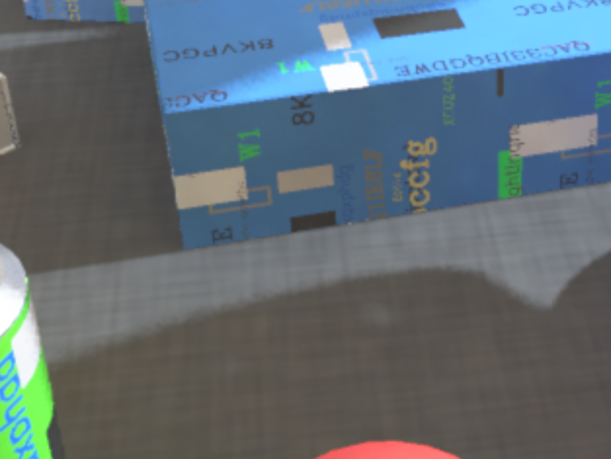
**Please give distance of the box at (385, 59) from the spot at (266, 309). Answer in cm. A rough figure will do. Don't use digits.**
Ten centimetres

**How much distance separates the camera from the spot at (266, 309)? Answer in cm. A rough figure will do. Don't use digits.**
Fifty-two centimetres

**dist the spot at (360, 165) to the spot at (196, 149)? Answer in cm. A rough figure will do. Don't use digits.**
Six centimetres

**What's the camera's distance to the box at (385, 59)? Answer in cm. A rough figure will do. Don't use digits.**
Fifty-four centimetres

**Depth ordering question: the spot at (303, 428) in front of the spot at (360, 165) relative to the camera?**
Yes

